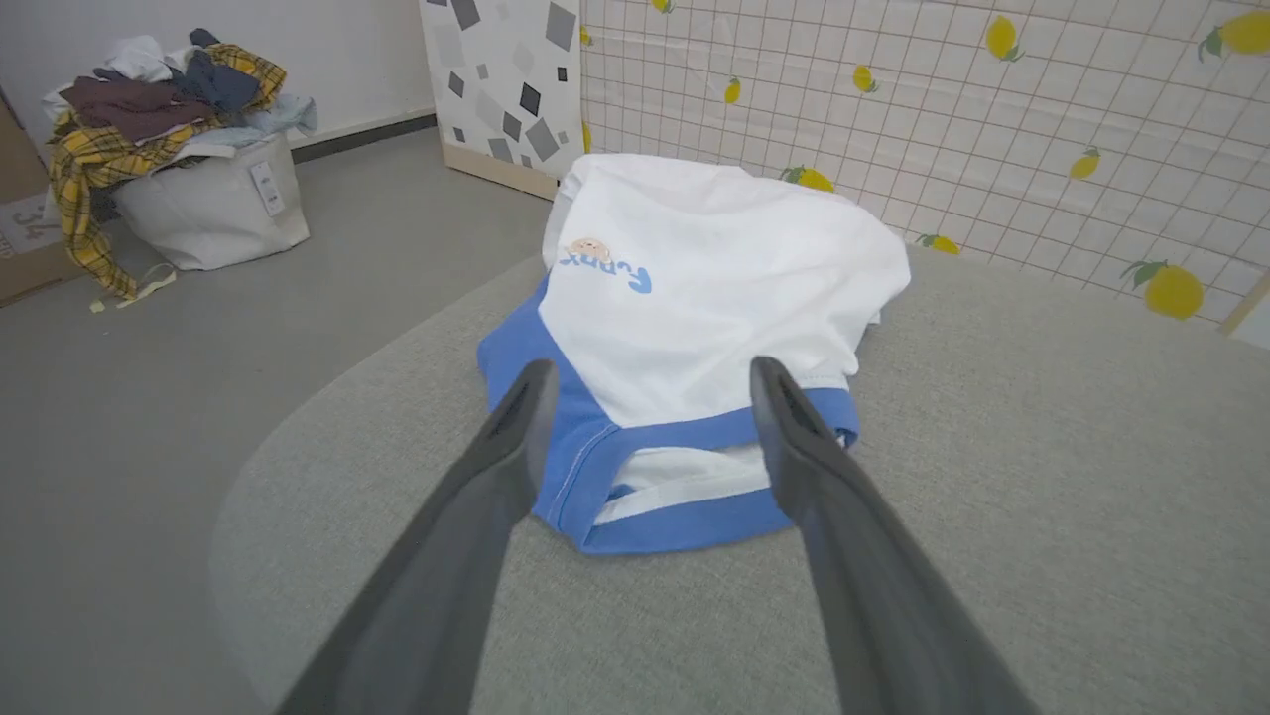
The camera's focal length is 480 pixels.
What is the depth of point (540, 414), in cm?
9.8
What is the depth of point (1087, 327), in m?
0.342
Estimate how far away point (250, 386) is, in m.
0.822
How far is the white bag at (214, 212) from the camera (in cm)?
103.1
